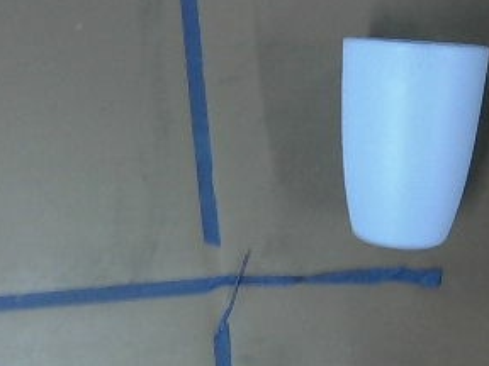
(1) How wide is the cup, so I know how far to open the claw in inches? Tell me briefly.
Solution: From the image, the width of the cup is estimated at 2.8 inches.
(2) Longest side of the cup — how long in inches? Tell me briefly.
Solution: A ruler laid along the cup would read about 4.2 inches.
